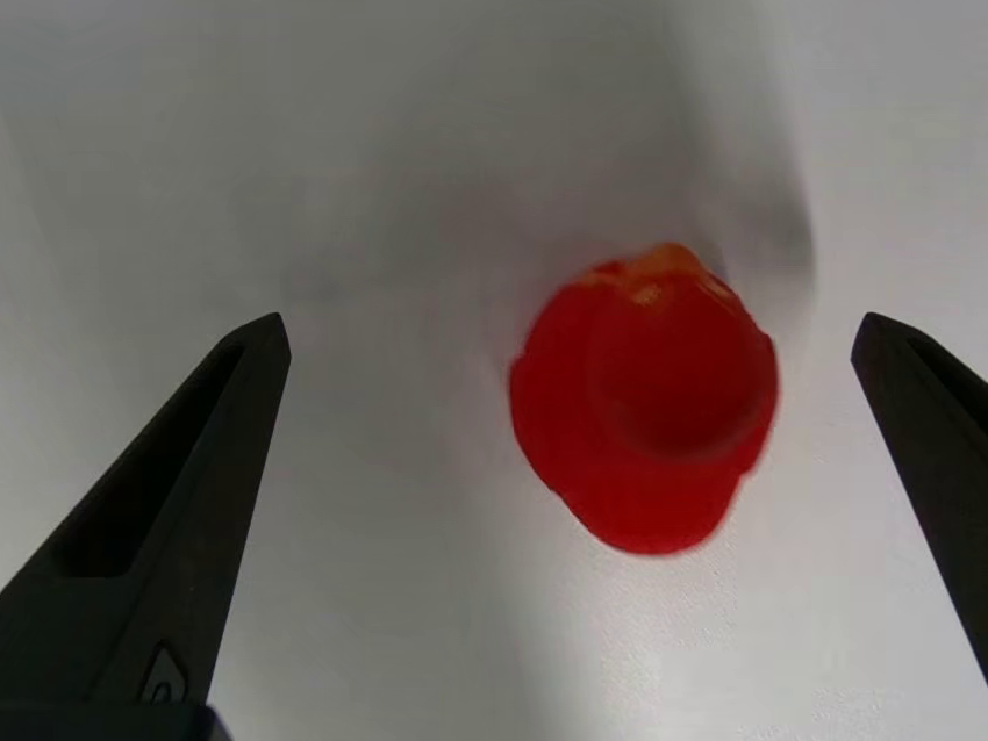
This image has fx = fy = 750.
- Can you see whether the white table @ x=61, y=155 or the duck @ x=644, y=402 is farther from the camera?
- The white table is the more distant one.
- Width of the duck @ x=644, y=402 greater than 3 cm? Write 1 for yes and 0 for no.
- 1
